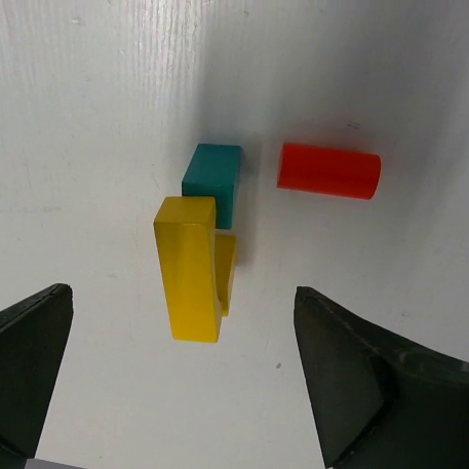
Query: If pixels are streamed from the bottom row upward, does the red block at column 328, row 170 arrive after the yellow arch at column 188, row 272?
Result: Yes
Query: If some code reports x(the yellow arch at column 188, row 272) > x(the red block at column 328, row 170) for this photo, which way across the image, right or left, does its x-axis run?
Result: Left
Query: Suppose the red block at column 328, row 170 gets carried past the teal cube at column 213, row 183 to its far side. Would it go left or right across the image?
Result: Left
